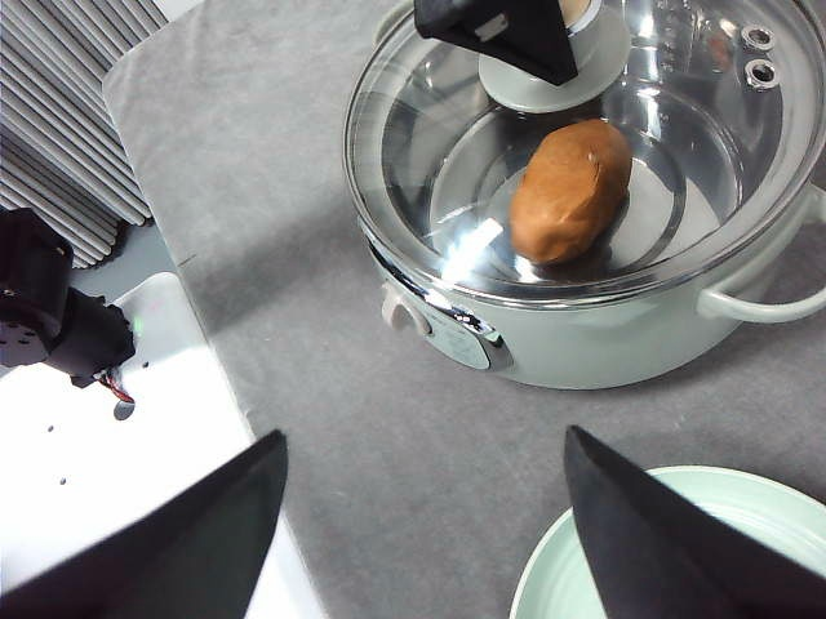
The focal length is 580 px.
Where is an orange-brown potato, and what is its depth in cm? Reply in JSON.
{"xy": [572, 190], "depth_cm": 31.8}
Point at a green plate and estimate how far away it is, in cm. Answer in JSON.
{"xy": [784, 519], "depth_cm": 30.3}
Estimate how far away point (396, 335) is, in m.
0.43
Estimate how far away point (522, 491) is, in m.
0.36
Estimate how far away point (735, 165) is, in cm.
33.3
